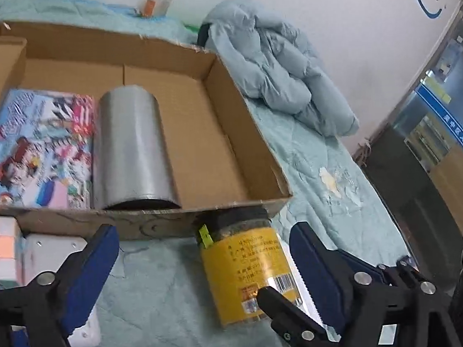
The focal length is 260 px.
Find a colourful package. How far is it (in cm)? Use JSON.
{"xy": [37, 162], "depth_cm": 25.4}
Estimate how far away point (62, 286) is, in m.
0.07
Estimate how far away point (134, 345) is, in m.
0.20
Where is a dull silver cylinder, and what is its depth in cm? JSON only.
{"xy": [134, 177], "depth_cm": 24.1}
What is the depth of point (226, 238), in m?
0.26
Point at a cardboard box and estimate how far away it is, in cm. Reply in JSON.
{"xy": [224, 166], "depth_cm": 44.0}
